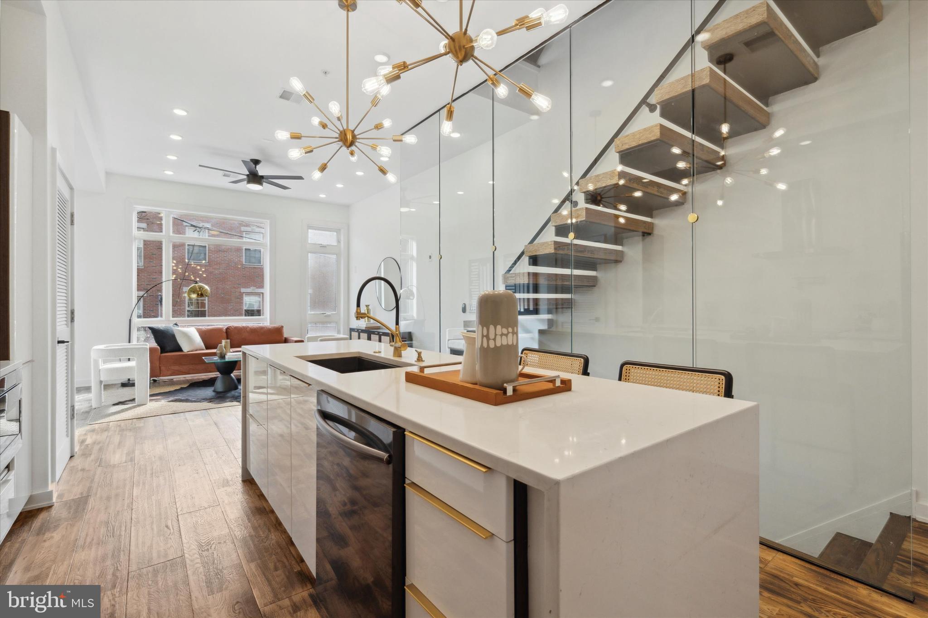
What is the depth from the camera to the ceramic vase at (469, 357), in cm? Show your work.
Edges: (468, 331), (468, 383)
Real span across the view ≈ 15.6 cm
Span in the image = 383 − 331 = 52 px
Focal length ≈ 430 px
Depth = focal length × real span / span in the image = 430 × 15.6 / 52 = 129.0 cm
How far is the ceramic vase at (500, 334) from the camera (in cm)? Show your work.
Edges: (497, 290), (497, 389)
Real span across the view ≈ 26.9 cm
Span in the image = 389 − 290 = 99 px
Depth = focal length × real span / span in the image = 430 × 26.9 / 99 = 116.8 cm
